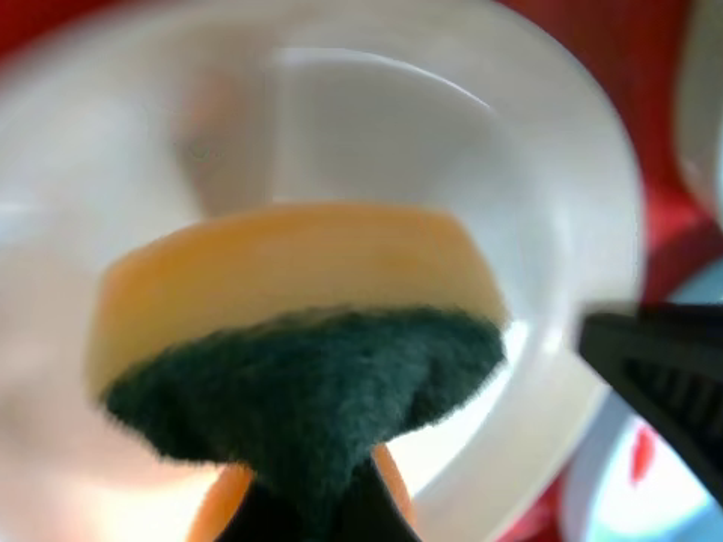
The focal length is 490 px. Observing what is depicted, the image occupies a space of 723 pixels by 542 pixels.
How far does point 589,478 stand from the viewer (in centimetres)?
20.0

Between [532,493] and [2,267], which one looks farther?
[532,493]

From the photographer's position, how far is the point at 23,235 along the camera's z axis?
0.080 meters

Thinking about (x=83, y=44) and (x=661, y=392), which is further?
(x=661, y=392)

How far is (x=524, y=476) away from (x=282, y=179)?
0.501 ft

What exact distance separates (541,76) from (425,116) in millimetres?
33

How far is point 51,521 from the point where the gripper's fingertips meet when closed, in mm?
67

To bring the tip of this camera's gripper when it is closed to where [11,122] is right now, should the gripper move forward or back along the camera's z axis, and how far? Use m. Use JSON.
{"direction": "back", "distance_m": 0.019}

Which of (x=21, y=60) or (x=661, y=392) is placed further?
(x=661, y=392)

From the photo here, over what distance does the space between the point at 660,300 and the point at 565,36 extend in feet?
0.379

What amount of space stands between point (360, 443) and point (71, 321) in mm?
61

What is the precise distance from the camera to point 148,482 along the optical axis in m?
0.113

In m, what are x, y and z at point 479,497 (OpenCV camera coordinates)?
(0.043, 0.084, 0.183)

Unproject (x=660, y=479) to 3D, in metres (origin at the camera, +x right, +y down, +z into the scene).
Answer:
(0.143, 0.100, 0.244)

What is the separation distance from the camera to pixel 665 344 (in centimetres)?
13.4

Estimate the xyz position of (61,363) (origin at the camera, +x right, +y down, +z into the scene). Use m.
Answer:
(-0.060, 0.018, 0.092)

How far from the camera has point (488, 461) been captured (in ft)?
0.593

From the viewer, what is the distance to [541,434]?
18.5cm

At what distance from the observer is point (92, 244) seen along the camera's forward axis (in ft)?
0.281

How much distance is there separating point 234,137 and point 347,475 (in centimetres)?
6.2

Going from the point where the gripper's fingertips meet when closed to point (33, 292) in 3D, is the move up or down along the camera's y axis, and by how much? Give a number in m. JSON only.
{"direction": "up", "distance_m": 0.030}

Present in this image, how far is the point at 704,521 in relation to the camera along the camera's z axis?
27.1 centimetres

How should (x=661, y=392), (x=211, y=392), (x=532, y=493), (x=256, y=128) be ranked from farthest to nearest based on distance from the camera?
(x=532, y=493) > (x=661, y=392) > (x=256, y=128) > (x=211, y=392)

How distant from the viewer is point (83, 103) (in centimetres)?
7.9

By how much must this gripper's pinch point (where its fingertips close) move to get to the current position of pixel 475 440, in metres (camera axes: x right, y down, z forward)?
(0.048, 0.026, 0.080)

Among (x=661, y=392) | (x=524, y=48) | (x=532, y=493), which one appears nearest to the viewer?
(x=524, y=48)
